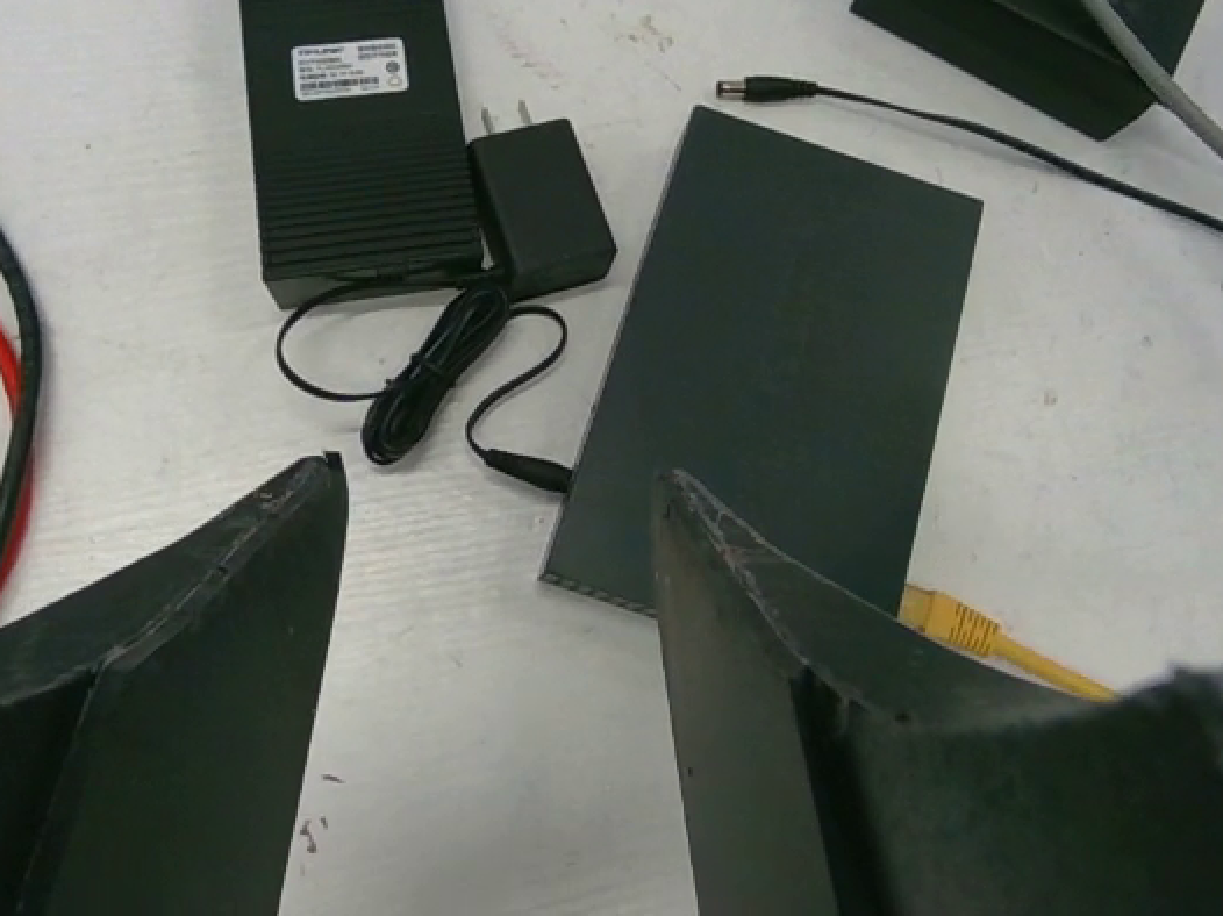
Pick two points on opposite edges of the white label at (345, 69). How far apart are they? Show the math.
Real size ≈ 3.6 cm
Edge pixels: (294, 74), (405, 64)
Apparent size = √((405 − 294)² + (74 − 64)²) = 111 px
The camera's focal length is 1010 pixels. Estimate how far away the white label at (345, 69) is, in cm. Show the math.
Depth = focal length × real size / apparent size = 1010 × 3.6 / 111 = 32.8 cm
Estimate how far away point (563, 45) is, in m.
0.360
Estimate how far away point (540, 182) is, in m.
0.315
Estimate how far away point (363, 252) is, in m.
0.304
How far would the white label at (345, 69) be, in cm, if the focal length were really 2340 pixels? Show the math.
Depth = focal length × real size / apparent size = 2340 × 3.6 / 111 = 75.9 cm
